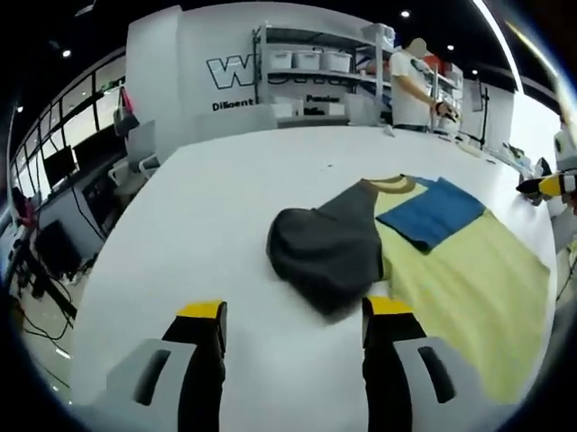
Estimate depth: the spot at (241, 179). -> ~38.1 cm.
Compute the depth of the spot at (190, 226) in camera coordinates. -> ~25.3 cm.
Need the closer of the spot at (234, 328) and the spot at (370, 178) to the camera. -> The spot at (234, 328).
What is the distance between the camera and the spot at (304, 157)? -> ~47.9 cm.
